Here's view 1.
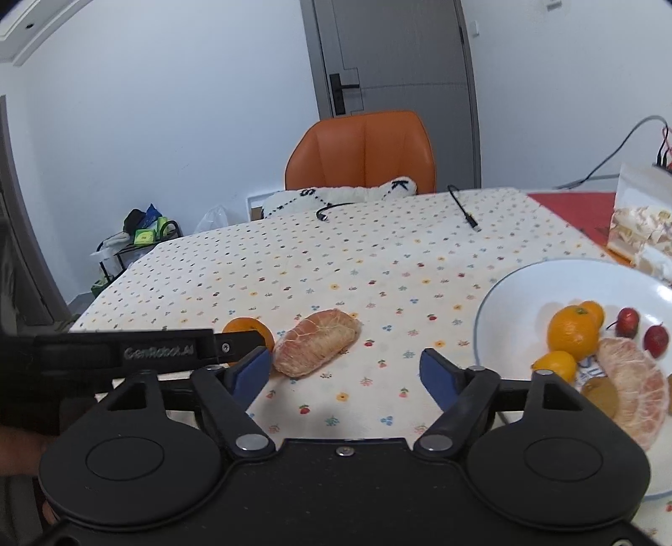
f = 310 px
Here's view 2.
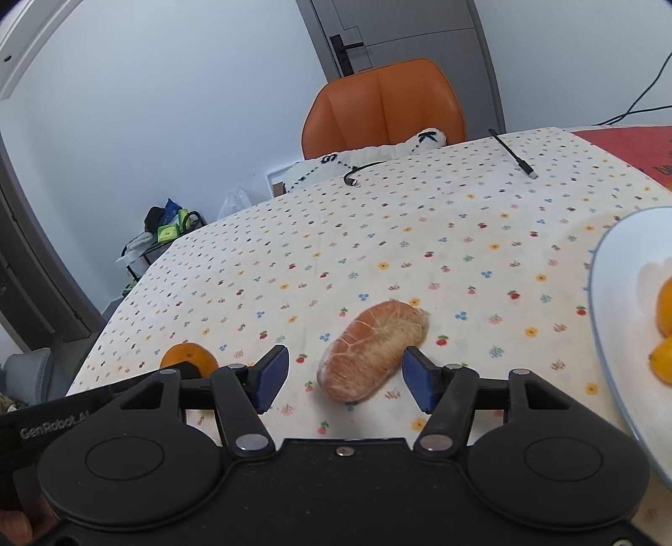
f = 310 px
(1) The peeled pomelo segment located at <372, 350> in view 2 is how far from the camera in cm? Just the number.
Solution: 16.2
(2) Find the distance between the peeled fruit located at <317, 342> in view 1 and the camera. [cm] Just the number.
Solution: 21.6
